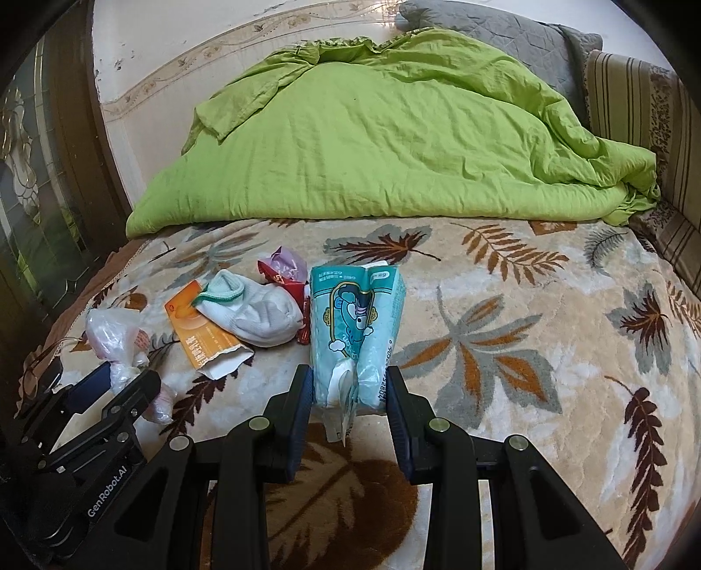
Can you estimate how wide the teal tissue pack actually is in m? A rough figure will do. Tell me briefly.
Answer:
Roughly 0.04m.
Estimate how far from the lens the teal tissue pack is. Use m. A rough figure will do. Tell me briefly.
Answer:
Depth: 0.12m.
